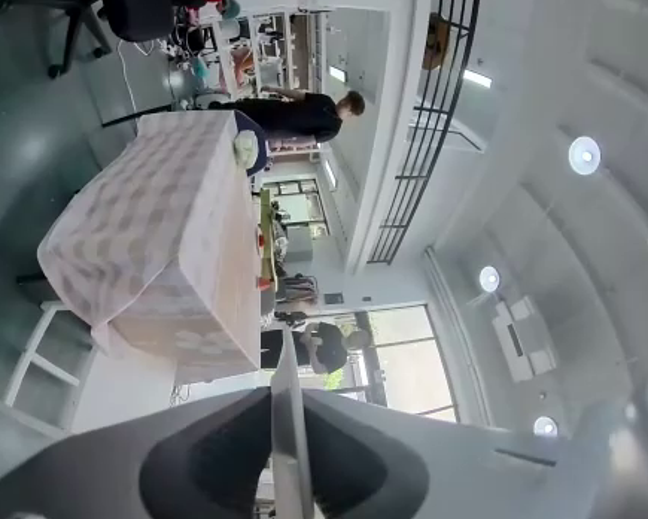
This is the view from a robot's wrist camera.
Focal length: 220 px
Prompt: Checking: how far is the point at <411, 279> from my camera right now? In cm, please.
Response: 576.6

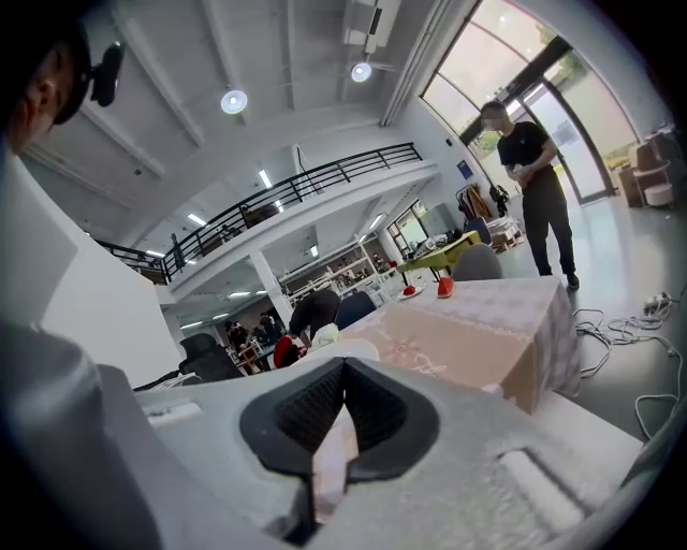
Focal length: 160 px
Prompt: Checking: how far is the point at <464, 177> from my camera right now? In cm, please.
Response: 314.6

